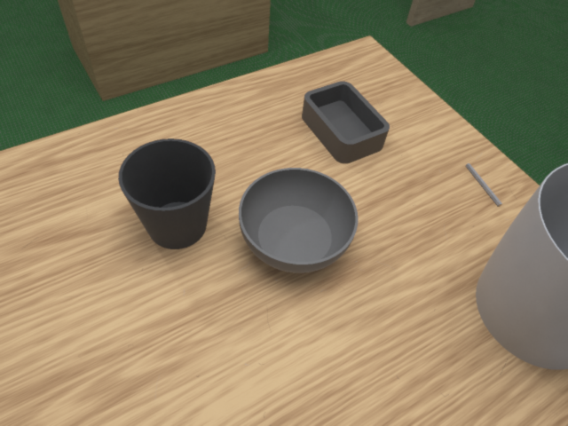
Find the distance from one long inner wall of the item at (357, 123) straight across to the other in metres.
0.05
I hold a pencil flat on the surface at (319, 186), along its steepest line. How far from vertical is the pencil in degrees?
15
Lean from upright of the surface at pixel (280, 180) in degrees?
12
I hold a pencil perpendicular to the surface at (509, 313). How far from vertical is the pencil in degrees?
86
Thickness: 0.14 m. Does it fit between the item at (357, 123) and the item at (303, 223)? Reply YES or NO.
NO
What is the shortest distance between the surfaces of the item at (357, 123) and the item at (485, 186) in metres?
0.10
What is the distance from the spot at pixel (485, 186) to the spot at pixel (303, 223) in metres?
0.22
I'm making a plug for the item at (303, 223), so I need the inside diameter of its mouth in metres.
0.11
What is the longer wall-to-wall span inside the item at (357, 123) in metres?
0.08
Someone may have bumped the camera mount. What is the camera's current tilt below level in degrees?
53
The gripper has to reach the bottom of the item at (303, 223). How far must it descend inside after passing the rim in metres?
0.04
